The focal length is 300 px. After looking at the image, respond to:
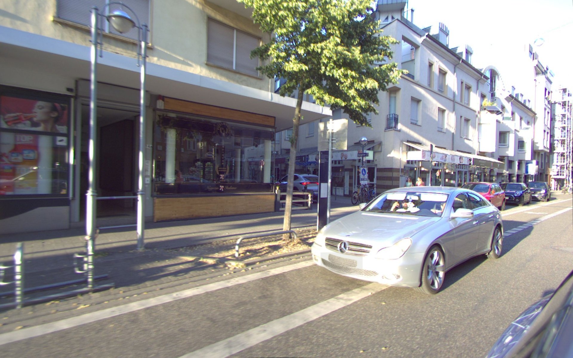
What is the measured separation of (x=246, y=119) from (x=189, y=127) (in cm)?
217

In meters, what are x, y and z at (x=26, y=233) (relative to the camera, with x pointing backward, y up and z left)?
(-6.75, -1.27, 5.84)

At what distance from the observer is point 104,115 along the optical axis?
10139mm

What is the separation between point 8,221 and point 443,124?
80.0 ft

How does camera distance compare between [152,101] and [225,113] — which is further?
[225,113]

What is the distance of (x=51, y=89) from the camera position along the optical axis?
720 cm

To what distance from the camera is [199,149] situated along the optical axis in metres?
19.6

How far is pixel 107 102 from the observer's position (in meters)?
7.95

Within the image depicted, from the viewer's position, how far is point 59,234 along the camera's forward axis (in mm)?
6834

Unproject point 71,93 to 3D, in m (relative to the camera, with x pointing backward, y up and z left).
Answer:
(-7.40, 1.98, 5.27)

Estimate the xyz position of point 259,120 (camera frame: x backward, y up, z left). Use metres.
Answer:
(-11.11, 1.99, 0.87)

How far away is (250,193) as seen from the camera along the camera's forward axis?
10.8 metres

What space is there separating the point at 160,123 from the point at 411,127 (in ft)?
50.7

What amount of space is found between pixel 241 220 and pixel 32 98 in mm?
6074

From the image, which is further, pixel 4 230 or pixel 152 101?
pixel 152 101

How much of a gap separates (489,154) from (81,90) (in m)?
32.6

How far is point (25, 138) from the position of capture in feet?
22.9

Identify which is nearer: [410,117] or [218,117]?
[218,117]

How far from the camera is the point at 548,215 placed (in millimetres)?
12441

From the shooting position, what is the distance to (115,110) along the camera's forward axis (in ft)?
30.4

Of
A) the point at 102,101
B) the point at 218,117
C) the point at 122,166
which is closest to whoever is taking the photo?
the point at 102,101

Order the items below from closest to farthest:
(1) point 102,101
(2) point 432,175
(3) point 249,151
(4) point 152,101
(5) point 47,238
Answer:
(5) point 47,238, (1) point 102,101, (4) point 152,101, (3) point 249,151, (2) point 432,175

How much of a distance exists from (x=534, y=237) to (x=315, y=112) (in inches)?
290
